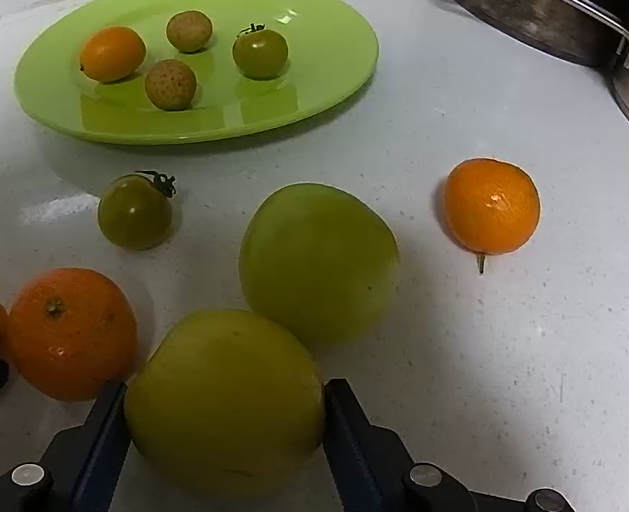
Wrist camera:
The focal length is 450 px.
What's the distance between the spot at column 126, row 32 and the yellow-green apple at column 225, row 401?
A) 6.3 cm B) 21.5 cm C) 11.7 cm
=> B
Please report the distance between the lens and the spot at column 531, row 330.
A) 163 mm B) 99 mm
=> A
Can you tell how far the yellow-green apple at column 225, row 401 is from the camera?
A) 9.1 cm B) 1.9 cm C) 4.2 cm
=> A
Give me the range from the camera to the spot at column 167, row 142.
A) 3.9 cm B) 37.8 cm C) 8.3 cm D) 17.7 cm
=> D
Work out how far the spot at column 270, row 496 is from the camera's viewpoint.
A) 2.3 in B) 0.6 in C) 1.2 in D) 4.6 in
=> D
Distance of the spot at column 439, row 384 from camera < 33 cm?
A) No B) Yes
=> B
